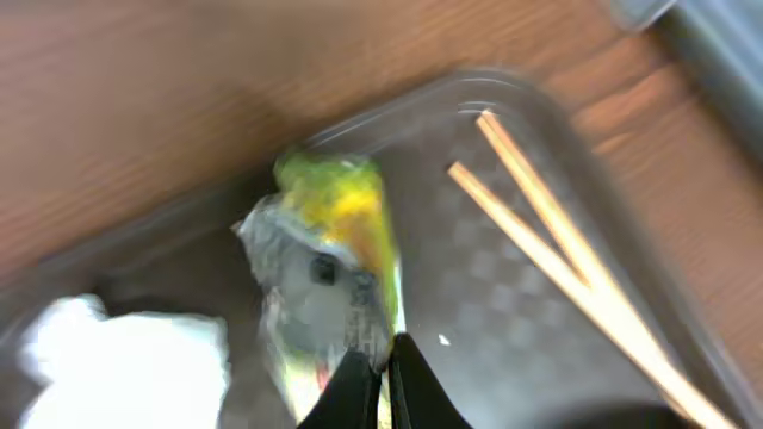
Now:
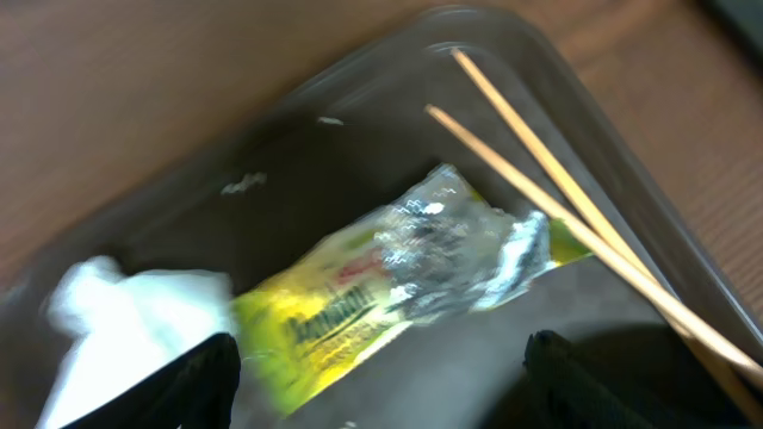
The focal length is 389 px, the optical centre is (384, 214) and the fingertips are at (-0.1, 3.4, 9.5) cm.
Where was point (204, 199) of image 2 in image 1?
[204, 234]
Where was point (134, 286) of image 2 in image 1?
[121, 330]
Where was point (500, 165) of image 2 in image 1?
[513, 228]
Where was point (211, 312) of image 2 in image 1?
[206, 362]
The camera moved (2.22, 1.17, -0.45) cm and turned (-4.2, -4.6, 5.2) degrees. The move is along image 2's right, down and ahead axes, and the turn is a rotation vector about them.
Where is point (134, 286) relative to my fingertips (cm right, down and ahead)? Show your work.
In image 1: (121, 330)
Lens distortion: small
Without the rotation = (121, 330) rotated by (4.2, 4.6, -5.2) degrees = (178, 315)
Parallax in x = 178 - 134 = 44 px
Pixels from centre = 178 - 384 = -206 px
Depth = (focal length · move right - pixels from centre · move ahead) / parallax = (389 · 2.22 - (-206) · (-0.45)) / 44 = (863.58 - 92.7) / 44 = 770.88 / 44 = 17.5 cm
Right of the camera ≈ -11.4 cm
Down from the camera ≈ 3.3 cm
Offset = (right, down, depth) - fingertips = (-11.4, 3.3, 17.5) - (-0.1, 3.4, 9.5) = (-11.3, -0.1, 8.0) cm
Between the fingers? no
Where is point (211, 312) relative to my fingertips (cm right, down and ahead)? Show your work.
In image 1: (206, 362)
Lens distortion: small
Without the rotation = (206, 362) rotated by (4.2, 4.6, -5.2) degrees = (258, 339)
Parallax in x = 258 - 211 = 47 px
Pixels from centre = 258 - 384 = -126 px
Depth = (focal length · move right - pixels from centre · move ahead) / parallax = (389 · 2.22 - (-126) · (-0.45)) / 47 = (863.58 - 56.7) / 47 = 806.88 / 47 = 17.2 cm
Right of the camera = (x - centre x) · depth / focal length = (211 - 384) · 17.2 / 389 = -7.6 cm
Down from the camera = (y - centre y) · depth / focal length = (312 - 214) · 17.2 / 389 = 4.3 cm
Offset = (right, down, depth) - fingertips = (-7.6, 4.3, 17.2) - (-0.1, 3.4, 9.5) = (-7.5, 0.9, 7.7) cm
Between the fingers? no
